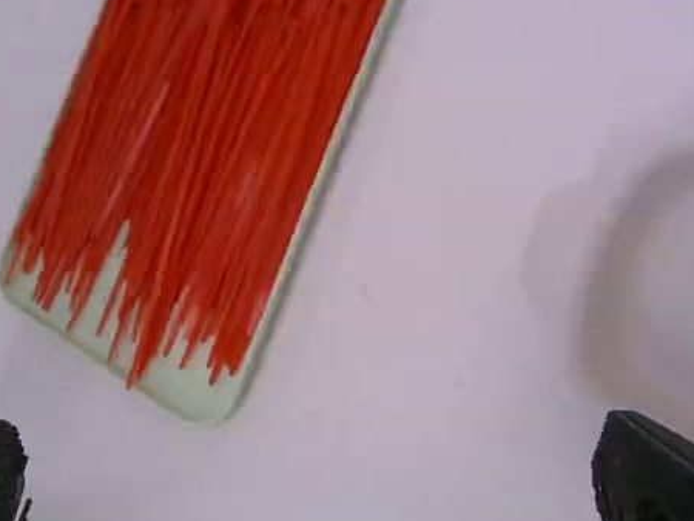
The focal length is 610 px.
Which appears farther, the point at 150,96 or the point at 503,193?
the point at 150,96

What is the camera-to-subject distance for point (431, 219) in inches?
13.86

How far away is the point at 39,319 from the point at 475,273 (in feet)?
1.14

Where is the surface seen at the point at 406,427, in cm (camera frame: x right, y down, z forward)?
(3.2, 9.2, 34.1)

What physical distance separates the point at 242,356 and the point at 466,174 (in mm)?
176

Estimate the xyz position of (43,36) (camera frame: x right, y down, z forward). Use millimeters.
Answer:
(-280, -207, 530)

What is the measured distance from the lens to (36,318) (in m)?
0.47

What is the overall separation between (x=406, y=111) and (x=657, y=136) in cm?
13.6

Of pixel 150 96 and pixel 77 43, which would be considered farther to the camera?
pixel 77 43

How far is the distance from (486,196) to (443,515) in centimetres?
17.2

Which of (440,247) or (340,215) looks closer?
(440,247)

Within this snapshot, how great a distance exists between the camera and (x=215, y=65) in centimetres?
42.9

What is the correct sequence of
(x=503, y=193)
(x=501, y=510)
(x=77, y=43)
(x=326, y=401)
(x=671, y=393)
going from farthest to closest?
(x=77, y=43), (x=326, y=401), (x=503, y=193), (x=501, y=510), (x=671, y=393)

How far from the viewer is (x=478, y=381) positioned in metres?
0.33

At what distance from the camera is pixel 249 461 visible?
0.38 meters

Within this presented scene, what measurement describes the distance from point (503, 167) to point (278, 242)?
14.3 centimetres

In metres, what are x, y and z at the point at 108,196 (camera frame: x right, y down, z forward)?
(-0.185, -0.050, 0.456)

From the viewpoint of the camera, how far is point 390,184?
0.37 metres

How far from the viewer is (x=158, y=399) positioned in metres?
0.41

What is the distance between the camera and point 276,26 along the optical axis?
407 millimetres

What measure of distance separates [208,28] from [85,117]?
0.13 meters

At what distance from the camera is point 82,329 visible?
45.3 centimetres

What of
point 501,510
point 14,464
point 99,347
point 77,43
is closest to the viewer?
point 14,464
